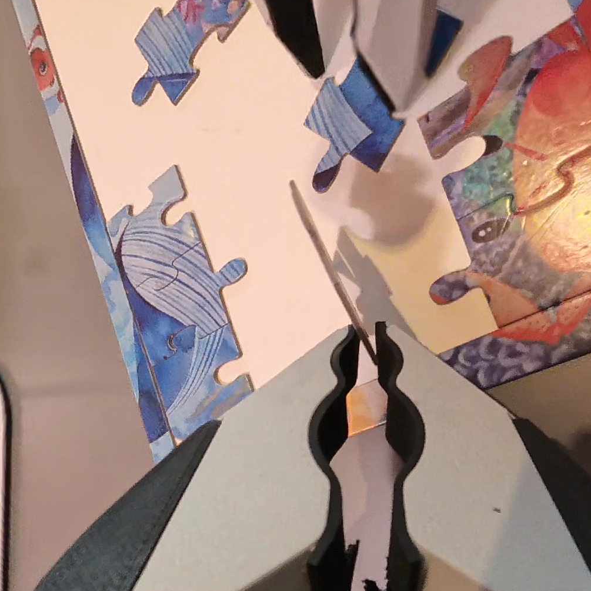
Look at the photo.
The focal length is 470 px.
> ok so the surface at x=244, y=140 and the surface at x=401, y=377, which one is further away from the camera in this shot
The surface at x=244, y=140.
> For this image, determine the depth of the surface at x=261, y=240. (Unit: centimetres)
Around 18.4 centimetres.
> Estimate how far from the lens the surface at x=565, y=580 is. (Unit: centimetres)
Around 5.4 centimetres.
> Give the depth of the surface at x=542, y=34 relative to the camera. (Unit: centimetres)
Around 13.3 centimetres.
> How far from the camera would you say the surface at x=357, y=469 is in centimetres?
Around 15.2 centimetres.
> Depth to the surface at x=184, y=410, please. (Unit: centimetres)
Around 20.0 centimetres.
